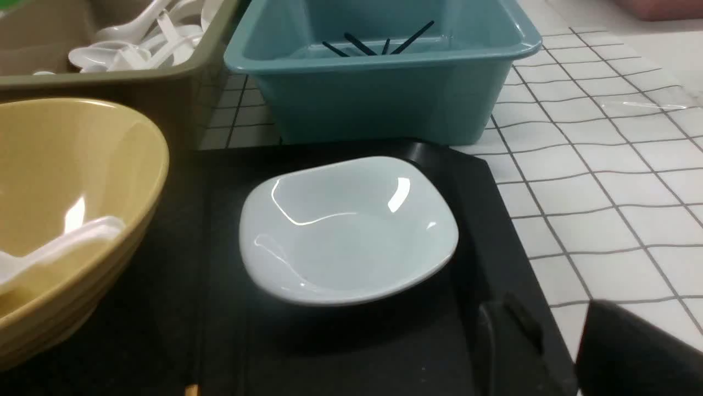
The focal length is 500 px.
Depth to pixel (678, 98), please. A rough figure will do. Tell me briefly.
Pixel (678, 98) is at a depth of 0.46 m.
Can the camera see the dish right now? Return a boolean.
True
